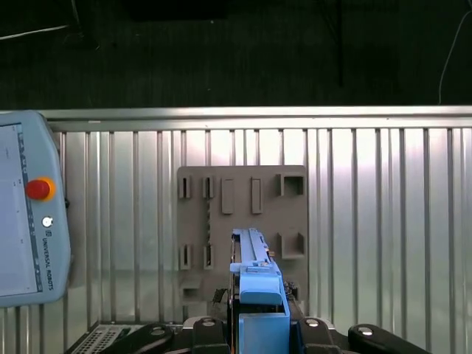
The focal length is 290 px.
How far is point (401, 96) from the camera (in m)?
1.286
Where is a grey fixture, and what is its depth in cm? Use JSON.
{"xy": [243, 213], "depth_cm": 46.3}
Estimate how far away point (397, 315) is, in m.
0.472
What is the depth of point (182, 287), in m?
0.432
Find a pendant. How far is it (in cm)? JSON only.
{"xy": [22, 213], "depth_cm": 43.9}
